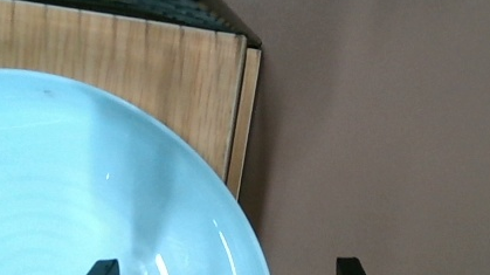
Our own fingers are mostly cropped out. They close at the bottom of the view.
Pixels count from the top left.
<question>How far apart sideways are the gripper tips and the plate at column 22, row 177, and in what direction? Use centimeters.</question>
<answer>left 7.2 centimeters</answer>
